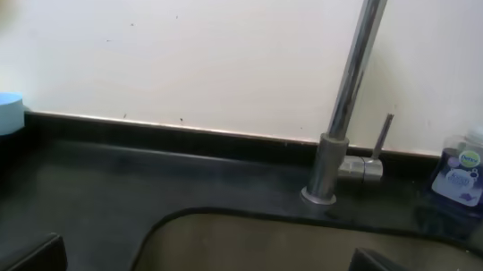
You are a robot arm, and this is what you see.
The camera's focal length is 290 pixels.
How far do I need to slide sideways to line up with the faucet at (334, 165)?
16.7 cm right.
What is the depth value of the faucet at (334, 165)?
About 39.5 cm.
